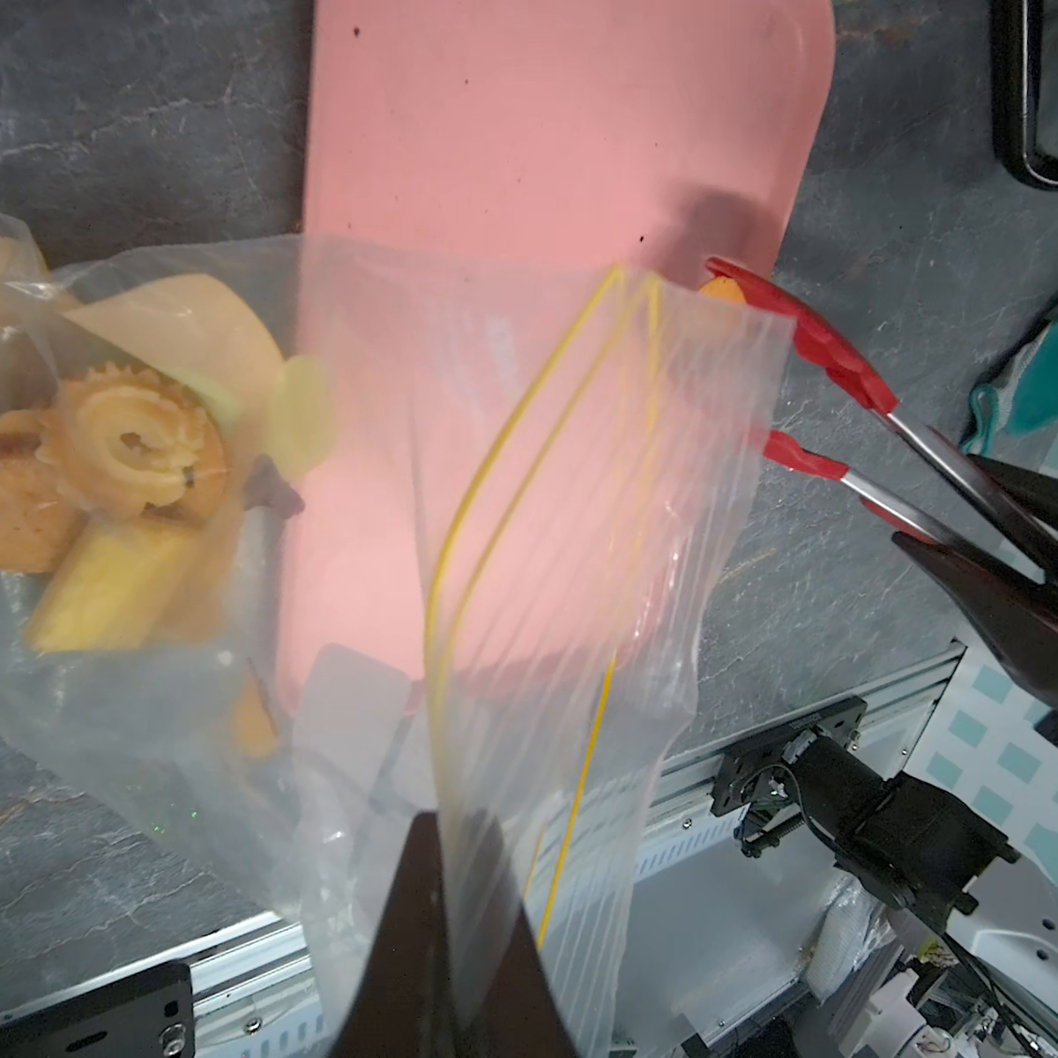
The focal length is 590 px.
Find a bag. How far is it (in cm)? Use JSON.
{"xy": [346, 497], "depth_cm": 22.8}
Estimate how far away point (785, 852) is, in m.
0.645
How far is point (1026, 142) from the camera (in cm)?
33.1
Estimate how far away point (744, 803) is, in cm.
52.4
